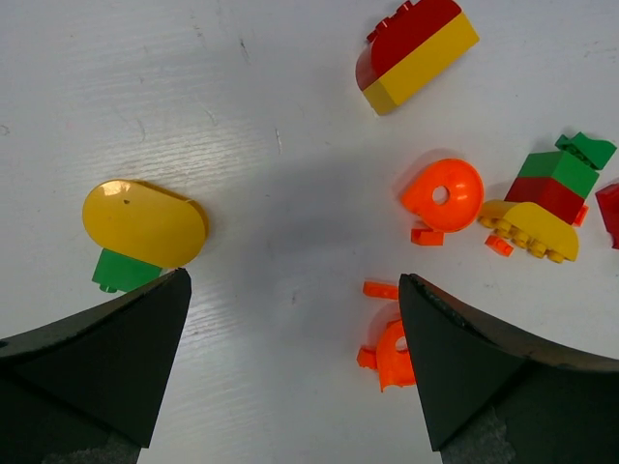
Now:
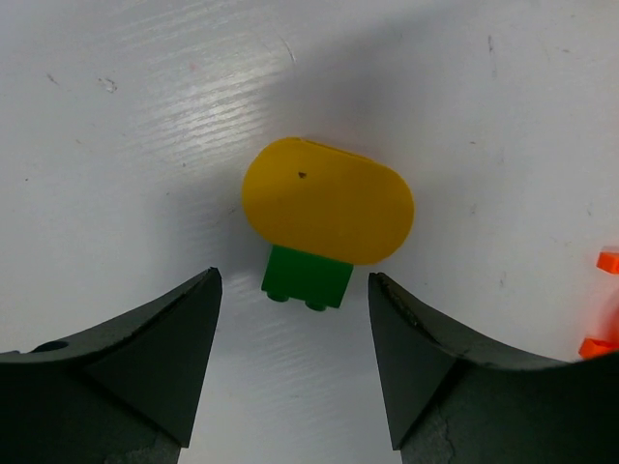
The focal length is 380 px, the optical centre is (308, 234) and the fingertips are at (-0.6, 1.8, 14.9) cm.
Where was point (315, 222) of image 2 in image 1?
[134, 234]
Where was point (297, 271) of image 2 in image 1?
[120, 268]
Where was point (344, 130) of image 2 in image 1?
[175, 178]
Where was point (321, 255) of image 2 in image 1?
[138, 258]
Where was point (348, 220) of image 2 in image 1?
[158, 235]
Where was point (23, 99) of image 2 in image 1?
out of view
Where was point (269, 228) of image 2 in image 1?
[100, 236]
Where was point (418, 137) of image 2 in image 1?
[227, 189]
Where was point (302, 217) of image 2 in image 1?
[125, 230]
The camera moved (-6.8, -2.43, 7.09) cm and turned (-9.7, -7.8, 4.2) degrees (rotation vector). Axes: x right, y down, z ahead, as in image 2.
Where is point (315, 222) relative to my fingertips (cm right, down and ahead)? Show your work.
In image 1: (134, 234)
Lens distortion: small
With the camera's turn undone = (134, 234) rotated by (9.7, 7.8, -4.2) degrees = (190, 181)
Parallax in x = 190 - 315 = -125 px
Pixels from centre = 190 - 308 = -118 px
Depth = (focal length * move right - pixels from centre * move ahead) / parallax = (380 * (-6.8) - (-118) * 7.09) / (-125) = (-2584 - (-836.62)) / (-125) = -1747.38 / (-125) = 14.0 cm
Right of the camera = (x - centre x) * depth / focal length = (315 - 308) * 14.0 / 380 = 0.3 cm
Down from the camera = (y - centre y) * depth / focal length = (222 - 234) * 14.0 / 380 = -0.4 cm
From the fingertips = (right, down, depth) - fingertips = (0.3, -0.4, 14.0) - (-0.6, 1.8, 14.9) = (0.9, -2.2, -0.9) cm
Between the fingers? no
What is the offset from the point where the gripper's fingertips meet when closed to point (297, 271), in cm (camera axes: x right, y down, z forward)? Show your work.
In image 1: (120, 268)
Lens distortion: small
With the camera's turn undone = (120, 268) rotated by (9.7, 7.8, -4.2) degrees = (182, 214)
Parallax in x = 182 - 297 = -115 px
Pixels from centre = 182 - 308 = -126 px
Depth = (focal length * move right - pixels from centre * move ahead) / parallax = (380 * (-6.8) - (-126) * 7.09) / (-115) = (-2584 - (-893.34)) / (-115) = -1690.66 / (-115) = 14.7 cm
Right of the camera = (x - centre x) * depth / focal length = (297 - 308) * 14.7 / 380 = -0.4 cm
Down from the camera = (y - centre y) * depth / focal length = (271 - 234) * 14.7 / 380 = 1.4 cm
From the fingertips = (right, down, depth) - fingertips = (-0.4, 1.4, 14.7) - (-0.6, 1.8, 14.9) = (0.2, -0.4, -0.2) cm
Between the fingers? yes
